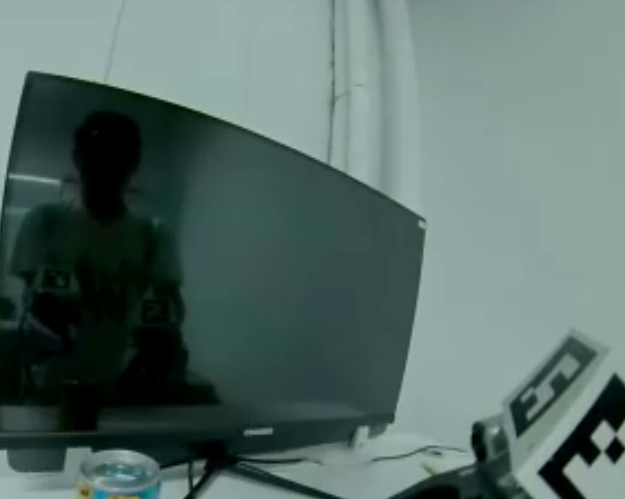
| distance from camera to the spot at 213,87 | 637 mm. |
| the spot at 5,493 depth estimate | 197 mm. |
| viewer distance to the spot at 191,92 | 601 mm. |
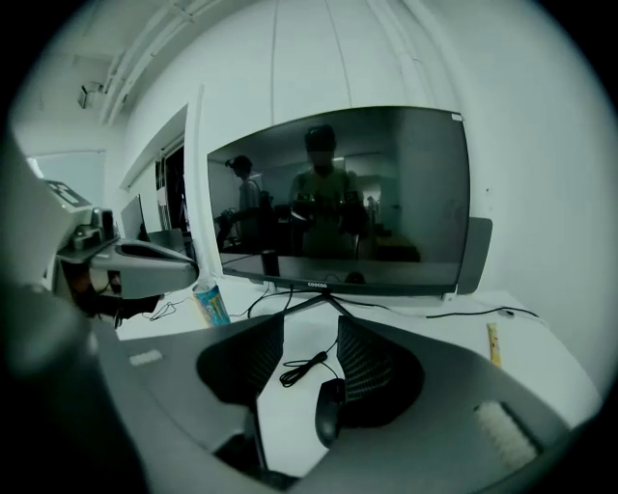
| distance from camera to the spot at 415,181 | 208 mm. |
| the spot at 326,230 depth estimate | 281 mm. |
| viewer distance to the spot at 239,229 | 347 mm. |
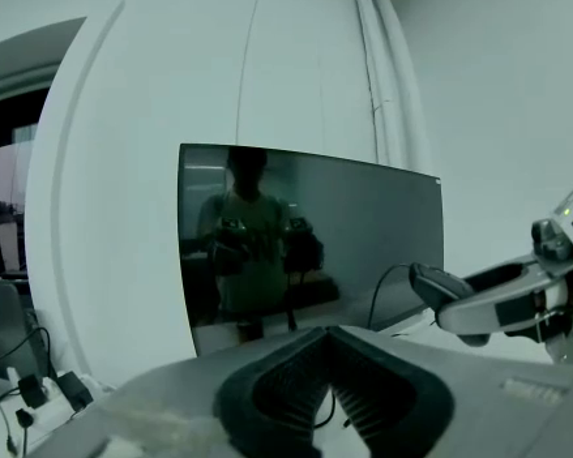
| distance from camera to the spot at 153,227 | 426 mm. |
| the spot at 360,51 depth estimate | 651 mm. |
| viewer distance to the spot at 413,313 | 402 mm. |
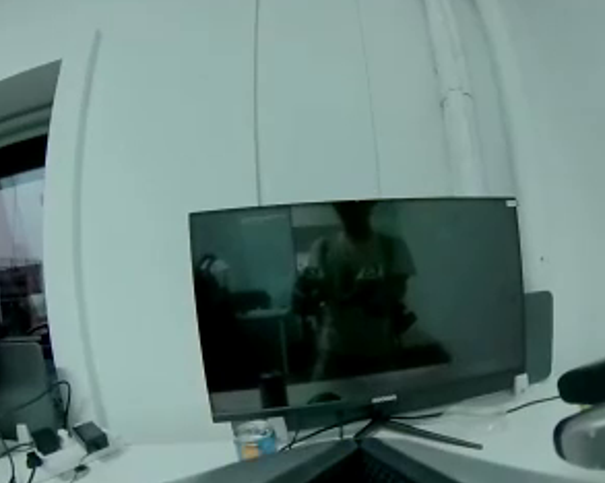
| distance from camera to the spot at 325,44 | 803 mm. |
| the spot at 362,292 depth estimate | 506 mm. |
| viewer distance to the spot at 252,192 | 748 mm. |
